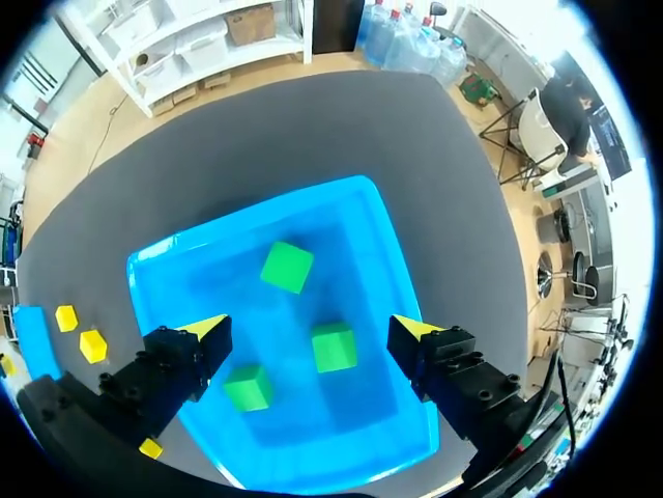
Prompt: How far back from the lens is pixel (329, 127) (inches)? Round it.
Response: The camera is 8 in from pixel (329, 127).

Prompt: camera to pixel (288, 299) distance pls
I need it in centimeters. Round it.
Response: Somewhere near 18 cm.

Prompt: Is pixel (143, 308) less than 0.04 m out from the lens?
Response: no

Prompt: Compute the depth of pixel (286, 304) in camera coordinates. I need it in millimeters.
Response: I'd say 175 mm.

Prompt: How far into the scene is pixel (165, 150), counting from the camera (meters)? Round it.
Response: I'd say 0.19 m.

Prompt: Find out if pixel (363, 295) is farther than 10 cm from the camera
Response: yes

